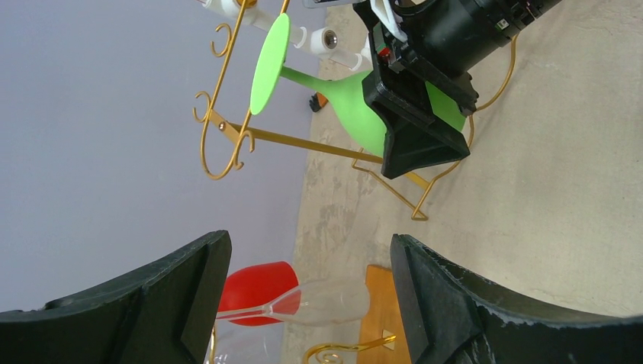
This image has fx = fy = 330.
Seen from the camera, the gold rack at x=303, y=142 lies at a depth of 38.1cm.
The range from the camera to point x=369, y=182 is 60.4cm.
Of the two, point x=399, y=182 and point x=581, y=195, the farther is point x=399, y=182.
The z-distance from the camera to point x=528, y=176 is 40.5cm.
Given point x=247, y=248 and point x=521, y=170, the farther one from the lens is point x=247, y=248.
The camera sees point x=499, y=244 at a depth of 42.1cm.
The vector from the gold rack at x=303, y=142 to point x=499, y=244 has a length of 28.7cm.
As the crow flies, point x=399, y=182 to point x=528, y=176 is 19.7cm.
